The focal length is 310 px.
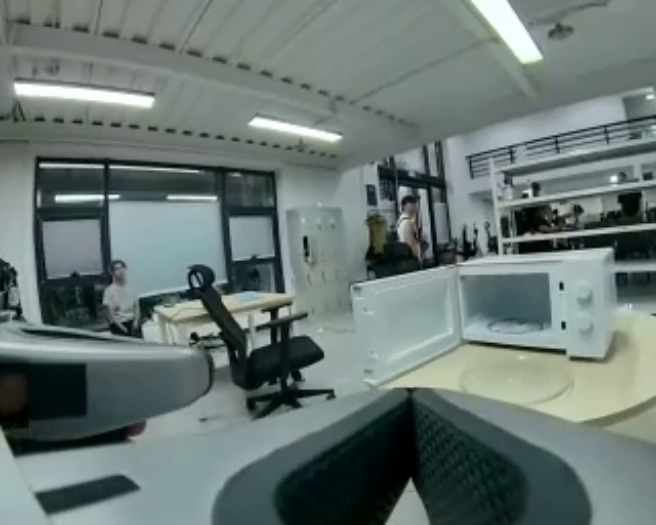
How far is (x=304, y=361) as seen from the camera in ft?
6.551

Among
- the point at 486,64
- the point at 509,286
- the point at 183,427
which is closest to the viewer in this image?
the point at 509,286

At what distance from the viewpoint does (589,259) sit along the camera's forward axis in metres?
0.533

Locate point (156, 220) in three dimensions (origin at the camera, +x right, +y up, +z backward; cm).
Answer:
(-236.2, 53.2, -420.2)

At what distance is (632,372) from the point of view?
17.43 inches

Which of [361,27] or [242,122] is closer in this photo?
[361,27]

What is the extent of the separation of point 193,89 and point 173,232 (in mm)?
2014

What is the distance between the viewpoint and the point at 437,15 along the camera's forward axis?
75.31 inches

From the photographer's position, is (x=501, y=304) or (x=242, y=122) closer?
(x=501, y=304)

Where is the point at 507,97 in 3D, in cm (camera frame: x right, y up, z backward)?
(223.7, 216.6, -321.3)

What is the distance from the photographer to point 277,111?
145.62 inches

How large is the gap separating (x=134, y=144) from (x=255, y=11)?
106.86 inches

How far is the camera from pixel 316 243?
15.888 feet

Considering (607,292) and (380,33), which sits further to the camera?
(380,33)

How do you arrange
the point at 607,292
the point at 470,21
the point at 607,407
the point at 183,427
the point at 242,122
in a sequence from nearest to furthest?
the point at 607,407 → the point at 607,292 → the point at 470,21 → the point at 183,427 → the point at 242,122

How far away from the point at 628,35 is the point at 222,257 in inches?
224.77

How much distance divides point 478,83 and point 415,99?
0.821 metres

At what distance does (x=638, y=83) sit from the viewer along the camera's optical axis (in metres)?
1.941

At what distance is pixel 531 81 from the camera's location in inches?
107.16

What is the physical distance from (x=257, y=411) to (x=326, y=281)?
2.830 metres

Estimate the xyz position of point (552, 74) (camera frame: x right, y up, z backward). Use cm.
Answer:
(244.6, 216.0, -251.9)

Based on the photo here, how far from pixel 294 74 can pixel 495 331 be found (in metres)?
3.067

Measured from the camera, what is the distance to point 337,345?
3520 millimetres
